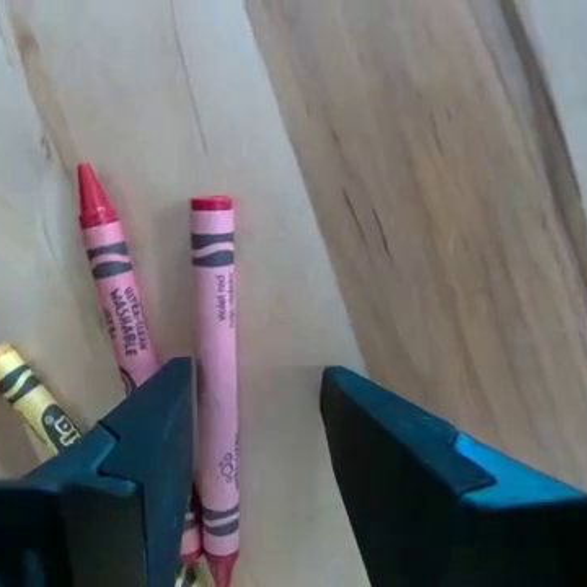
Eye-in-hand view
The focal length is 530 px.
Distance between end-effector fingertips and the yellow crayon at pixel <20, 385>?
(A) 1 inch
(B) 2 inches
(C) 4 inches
B
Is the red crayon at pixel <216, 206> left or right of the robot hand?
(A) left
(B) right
A
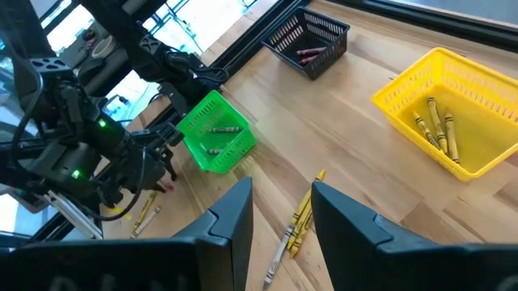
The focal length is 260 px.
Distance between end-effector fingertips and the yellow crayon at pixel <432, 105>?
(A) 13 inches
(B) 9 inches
A
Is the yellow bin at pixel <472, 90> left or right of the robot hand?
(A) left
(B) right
B
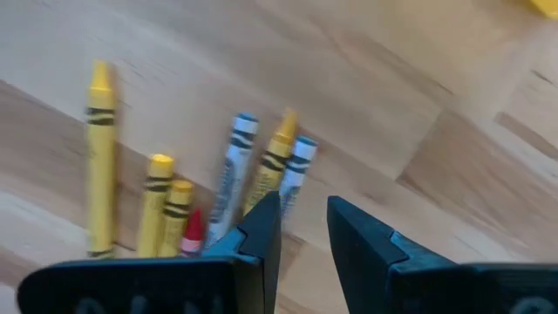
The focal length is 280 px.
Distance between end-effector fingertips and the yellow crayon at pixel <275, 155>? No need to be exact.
1 inch
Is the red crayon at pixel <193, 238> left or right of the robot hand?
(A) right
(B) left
B
